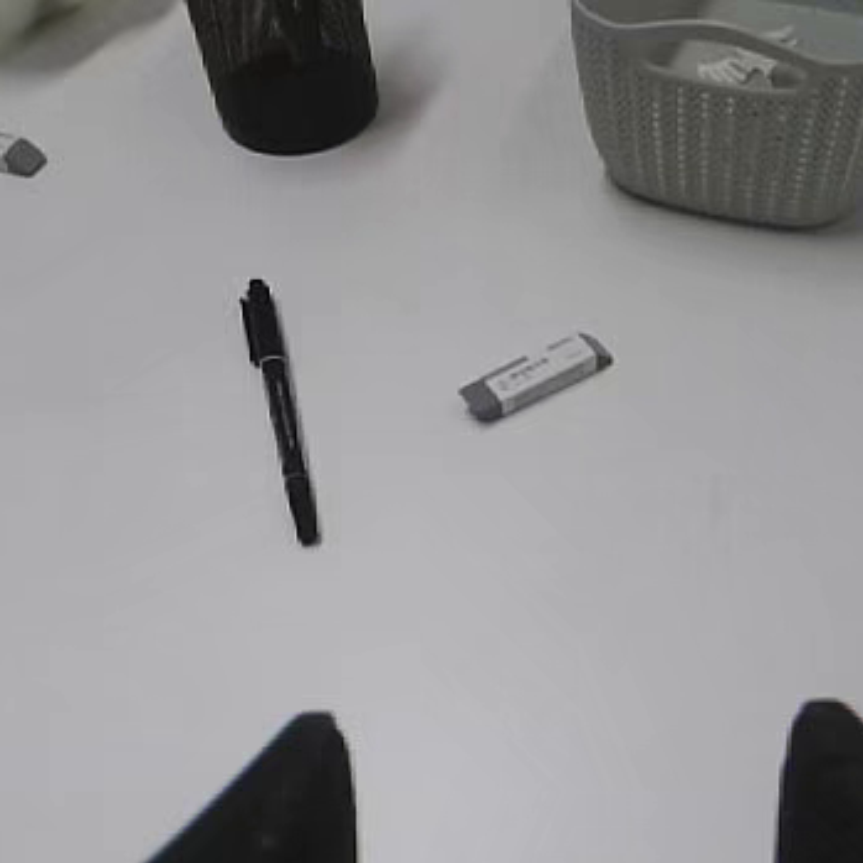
Q: how far till the fingertips are even with the basket near 735,110
Options: 71 centimeters | 41 centimeters
A: 41 centimeters
Q: how far sideways is the black pen near 268,357 from the tool tip
Options: right by 11 centimeters | left by 11 centimeters
A: left by 11 centimeters
Q: In the tool frame, where vertically is the basket near 735,110 compared with the gripper's line of pointing?
Options: up by 3 centimeters | down by 3 centimeters
A: up by 3 centimeters
Q: By how much, and which way, is the basket near 735,110 off to the side of the gripper?
Options: left by 7 centimeters | right by 7 centimeters
A: right by 7 centimeters
